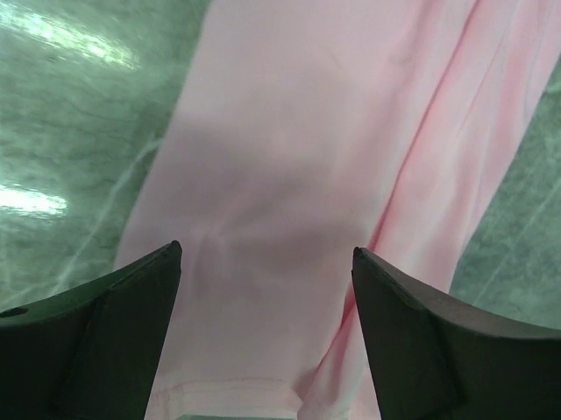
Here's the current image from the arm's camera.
**Need depth of point 467,172 from the camera. No need to be exact. Spell it out.**
Two hundred forty-three millimetres

**I wonder if point 90,77 is further away from the camera than point 327,149. Return a boolean.**
False

**Estimate the camera's range to point 506,202. No need to be exact. Spell it out.**
Two hundred seventy-seven millimetres

**I want to know how far point 209,353 is from the camera. No need to be exact. Spell it out.**
Two hundred three millimetres

**Calculate the distance from point 327,149 to point 506,202. No need to be exact. Spell it out.**
One hundred seventy-nine millimetres

**I'd like to know the distance between point 292,55 and point 467,172. No need to be exact. Spell it out.**
One hundred fifty-three millimetres

